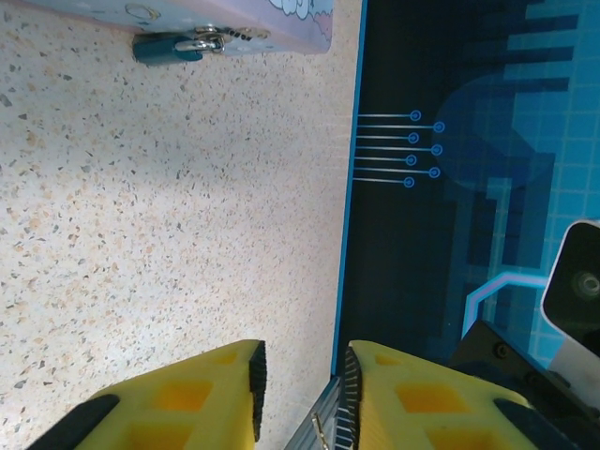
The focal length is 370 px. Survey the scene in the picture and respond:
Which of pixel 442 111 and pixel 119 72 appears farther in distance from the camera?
pixel 442 111

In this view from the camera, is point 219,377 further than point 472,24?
No

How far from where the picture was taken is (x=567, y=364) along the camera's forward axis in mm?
137

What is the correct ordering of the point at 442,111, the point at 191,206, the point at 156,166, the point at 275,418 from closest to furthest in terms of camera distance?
the point at 156,166 < the point at 191,206 < the point at 275,418 < the point at 442,111

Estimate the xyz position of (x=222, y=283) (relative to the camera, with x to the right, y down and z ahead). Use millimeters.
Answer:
(-60, 46, 283)

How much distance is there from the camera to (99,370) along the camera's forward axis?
185mm

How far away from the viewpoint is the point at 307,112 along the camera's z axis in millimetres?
404

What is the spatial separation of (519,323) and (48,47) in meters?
0.649

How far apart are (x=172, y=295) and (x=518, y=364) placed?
0.621ft

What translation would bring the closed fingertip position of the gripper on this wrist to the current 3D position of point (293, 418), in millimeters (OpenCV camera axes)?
(-9, 216, 375)

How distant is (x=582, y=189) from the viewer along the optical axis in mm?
522

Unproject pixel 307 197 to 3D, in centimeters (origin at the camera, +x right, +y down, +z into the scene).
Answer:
(0.8, -3.2, 43.1)

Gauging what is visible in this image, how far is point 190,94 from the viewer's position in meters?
0.227

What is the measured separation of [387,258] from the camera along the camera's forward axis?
0.641 metres

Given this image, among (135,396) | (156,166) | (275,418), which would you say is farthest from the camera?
(275,418)

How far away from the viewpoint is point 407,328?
2.076 feet

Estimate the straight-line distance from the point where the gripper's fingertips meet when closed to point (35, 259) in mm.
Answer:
127

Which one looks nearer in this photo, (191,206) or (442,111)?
(191,206)

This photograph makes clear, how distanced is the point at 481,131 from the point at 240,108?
446mm

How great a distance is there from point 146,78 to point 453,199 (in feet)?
1.708

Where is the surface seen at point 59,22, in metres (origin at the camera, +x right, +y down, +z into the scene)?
(-0.099, -0.083, 0.149)

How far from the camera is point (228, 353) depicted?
0.265ft

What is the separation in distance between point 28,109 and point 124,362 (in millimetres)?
135

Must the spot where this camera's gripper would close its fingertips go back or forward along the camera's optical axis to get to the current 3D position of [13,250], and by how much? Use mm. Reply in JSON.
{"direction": "forward", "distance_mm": 49}

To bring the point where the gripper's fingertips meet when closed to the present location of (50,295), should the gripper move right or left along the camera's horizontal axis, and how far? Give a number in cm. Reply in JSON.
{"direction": "left", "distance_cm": 11.0}

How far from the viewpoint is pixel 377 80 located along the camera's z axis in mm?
633

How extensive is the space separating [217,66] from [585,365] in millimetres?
254
